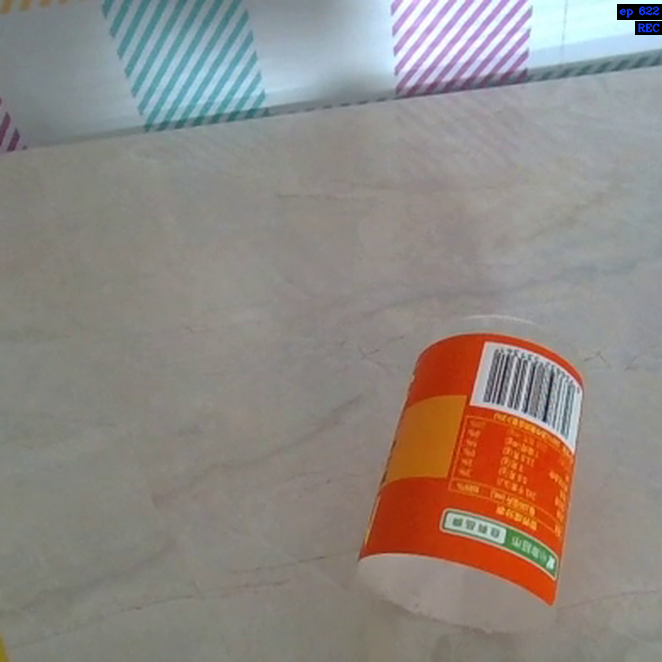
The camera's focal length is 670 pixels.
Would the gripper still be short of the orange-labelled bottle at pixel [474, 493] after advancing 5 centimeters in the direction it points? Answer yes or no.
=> yes
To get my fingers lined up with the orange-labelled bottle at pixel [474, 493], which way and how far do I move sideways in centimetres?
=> right: 3.7 centimeters
